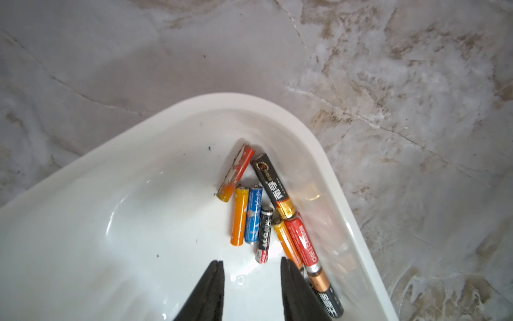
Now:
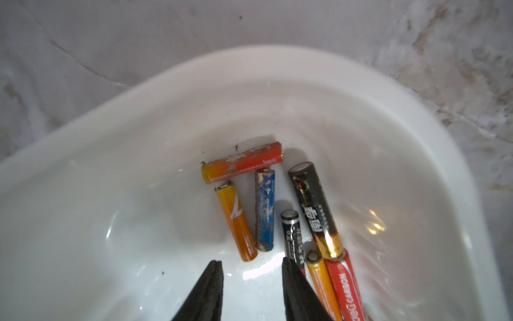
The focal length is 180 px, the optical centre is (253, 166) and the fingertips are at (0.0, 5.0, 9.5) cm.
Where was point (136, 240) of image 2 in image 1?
[133, 229]
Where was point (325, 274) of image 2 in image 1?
[286, 231]
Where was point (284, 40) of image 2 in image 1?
[237, 71]
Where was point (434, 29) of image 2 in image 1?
[333, 62]
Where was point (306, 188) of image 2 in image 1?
[267, 168]
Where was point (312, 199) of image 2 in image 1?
[271, 177]
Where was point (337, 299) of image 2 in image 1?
[297, 248]
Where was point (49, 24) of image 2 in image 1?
[49, 63]
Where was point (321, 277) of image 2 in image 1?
[283, 234]
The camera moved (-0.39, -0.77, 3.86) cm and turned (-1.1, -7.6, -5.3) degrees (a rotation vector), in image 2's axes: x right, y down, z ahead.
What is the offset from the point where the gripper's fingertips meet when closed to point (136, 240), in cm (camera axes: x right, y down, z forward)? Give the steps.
In image 1: (133, 229)
Lens distortion: small
With the camera's turn undone = (133, 229) rotated by (1.1, 7.6, 5.3) degrees = (161, 211)
Shift in y = 211 − 240 = -29 px
Pixels from centre = 211 − 166 = 45 px
Depth = (focal length × move down − pixels from centre × move ahead) ÷ shift = (180 × (-0.77) − 45 × 3.86) ÷ (-29) = (-138.6 − 173.7) ÷ (-29) = -312.3 ÷ (-29) = 10.8 cm
Right of the camera ≈ -7.0 cm
Down from the camera ≈ 4.1 cm
Offset = (right, down, depth) − fingertips = (-7.0, 4.1, 10.8) − (0.0, 5.0, 9.5) = (-7.0, -0.9, 1.3) cm
Would the fingertips close on that exact spot? no
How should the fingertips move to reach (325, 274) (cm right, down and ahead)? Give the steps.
In image 1: (286, 231)
Lens distortion: small
With the camera's turn undone = (286, 231) rotated by (1.1, 7.6, 5.3) degrees = (305, 233)
Shift in y = 233 − 274 = -41 px
Pixels from centre = 233 − 166 = 67 px
Depth = (focal length × move down − pixels from centre × move ahead) ÷ shift = (180 × (-0.77) − 67 × 3.86) ÷ (-41) = (-138.6 − 258.62) ÷ (-41) = -397.22 ÷ (-41) = 9.7 cm
Right of the camera ≈ 3.9 cm
Down from the camera ≈ 5.4 cm
Offset = (right, down, depth) − fingertips = (3.9, 5.4, 9.7) − (0.0, 5.0, 9.5) = (3.9, 0.4, 0.2) cm
Would the fingertips close on that exact spot? maybe
